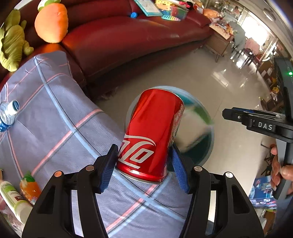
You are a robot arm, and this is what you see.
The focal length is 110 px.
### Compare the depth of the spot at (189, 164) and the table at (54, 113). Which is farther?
My answer is the table at (54, 113).

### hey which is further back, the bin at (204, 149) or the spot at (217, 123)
The spot at (217, 123) is more distant.

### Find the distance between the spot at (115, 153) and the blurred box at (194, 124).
Best guess: 23 centimeters.

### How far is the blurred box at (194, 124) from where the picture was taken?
About 27 centimeters from the camera.

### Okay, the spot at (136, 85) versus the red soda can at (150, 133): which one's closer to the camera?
The red soda can at (150, 133) is closest.

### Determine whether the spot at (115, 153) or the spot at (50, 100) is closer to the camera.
The spot at (115, 153) is in front.

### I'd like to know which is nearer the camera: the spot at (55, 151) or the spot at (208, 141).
Closer: the spot at (55, 151)

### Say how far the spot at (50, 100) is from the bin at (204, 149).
About 37 centimeters.

